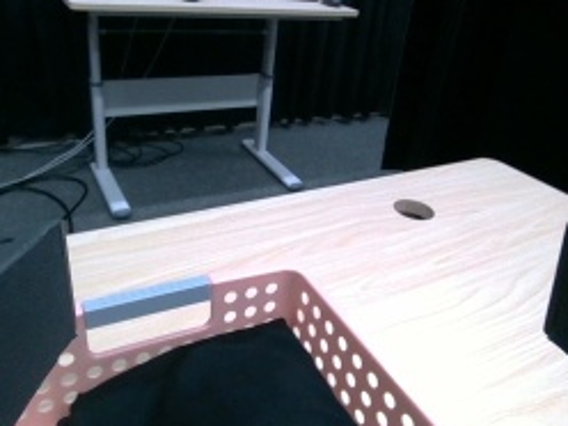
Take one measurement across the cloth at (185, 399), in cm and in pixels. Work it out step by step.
Actual span ≈ 15.3 cm
Endpoints: (79, 399), (335, 399)
Span in pixels = 335 − 79 = 256 px
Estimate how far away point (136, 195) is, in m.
1.965
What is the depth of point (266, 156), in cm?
233.0
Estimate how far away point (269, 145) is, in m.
2.529
